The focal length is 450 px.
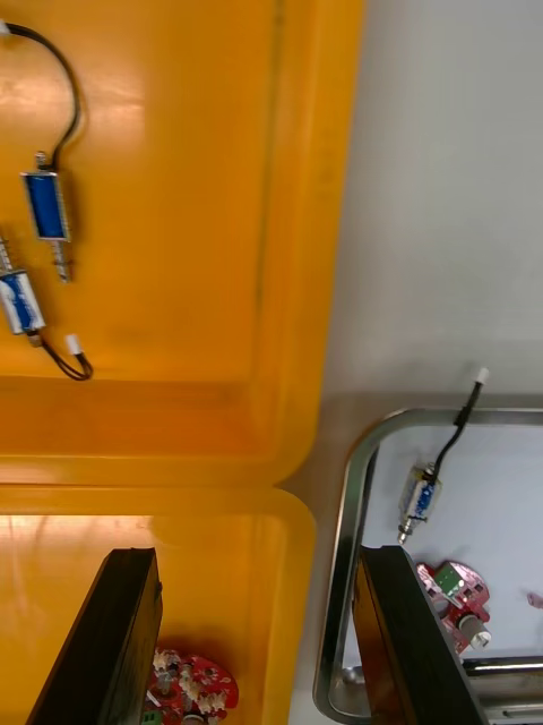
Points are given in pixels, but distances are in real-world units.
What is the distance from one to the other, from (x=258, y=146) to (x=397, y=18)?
8.2cm

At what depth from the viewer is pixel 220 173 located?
210mm

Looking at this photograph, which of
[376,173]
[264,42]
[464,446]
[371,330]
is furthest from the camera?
[464,446]

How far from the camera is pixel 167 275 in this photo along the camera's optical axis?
224 mm

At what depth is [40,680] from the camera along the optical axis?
12.21 inches

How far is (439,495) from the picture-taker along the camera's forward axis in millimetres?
285

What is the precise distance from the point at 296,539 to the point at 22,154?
217 millimetres

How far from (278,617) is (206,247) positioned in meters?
0.189

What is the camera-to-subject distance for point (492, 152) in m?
0.219

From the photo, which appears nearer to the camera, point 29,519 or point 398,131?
point 398,131

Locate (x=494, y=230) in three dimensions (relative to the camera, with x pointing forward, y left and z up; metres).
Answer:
(0.233, -0.124, 0.064)

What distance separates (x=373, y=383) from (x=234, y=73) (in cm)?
17.2

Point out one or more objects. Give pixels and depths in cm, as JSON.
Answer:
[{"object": "yellow bins", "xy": [170, 228], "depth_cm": 21.6}]

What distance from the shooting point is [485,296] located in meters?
0.245

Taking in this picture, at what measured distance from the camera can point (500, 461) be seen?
281 mm

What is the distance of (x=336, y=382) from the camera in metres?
0.254

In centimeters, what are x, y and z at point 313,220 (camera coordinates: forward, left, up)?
(15.7, -1.9, 4.6)
